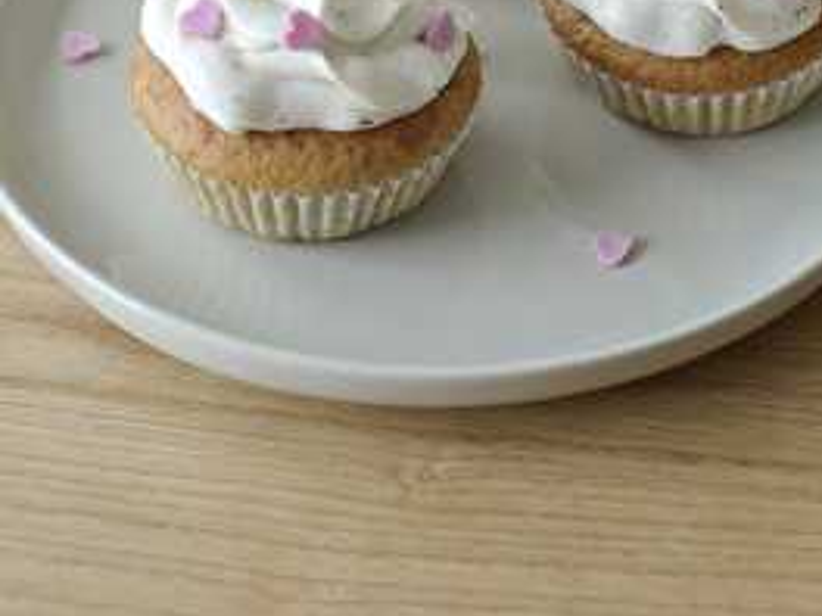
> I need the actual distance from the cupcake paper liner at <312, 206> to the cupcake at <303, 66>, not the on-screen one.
My estimate is 29 mm.
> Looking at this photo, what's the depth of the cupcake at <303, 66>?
I'd estimate 625 mm.
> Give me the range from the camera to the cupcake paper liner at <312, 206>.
It's roughly 628 mm from the lens.
